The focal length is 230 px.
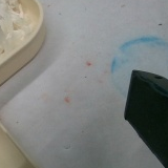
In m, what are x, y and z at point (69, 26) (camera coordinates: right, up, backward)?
(-0.011, 0.042, -0.173)

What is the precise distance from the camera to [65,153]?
124mm

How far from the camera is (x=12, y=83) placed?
150mm

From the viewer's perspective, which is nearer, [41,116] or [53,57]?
[41,116]

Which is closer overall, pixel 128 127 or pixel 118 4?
pixel 128 127

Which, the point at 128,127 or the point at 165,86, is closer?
the point at 165,86

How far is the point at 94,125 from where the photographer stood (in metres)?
0.13

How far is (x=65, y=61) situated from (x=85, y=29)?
0.098 ft

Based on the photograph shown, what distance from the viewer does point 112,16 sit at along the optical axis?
175mm

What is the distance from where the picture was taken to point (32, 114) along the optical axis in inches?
5.40

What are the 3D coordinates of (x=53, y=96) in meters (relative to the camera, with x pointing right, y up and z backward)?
(-0.019, -0.008, -0.143)

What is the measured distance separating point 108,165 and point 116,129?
2.0cm

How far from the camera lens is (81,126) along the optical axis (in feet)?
0.43

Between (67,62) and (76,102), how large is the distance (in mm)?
31

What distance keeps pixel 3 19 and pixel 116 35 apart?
0.08 m

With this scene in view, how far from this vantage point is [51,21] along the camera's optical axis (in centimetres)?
17.8

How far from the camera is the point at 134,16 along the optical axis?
17.3 centimetres

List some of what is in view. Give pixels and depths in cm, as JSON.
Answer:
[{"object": "dustpan", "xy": [14, 67], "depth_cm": 14.8}]
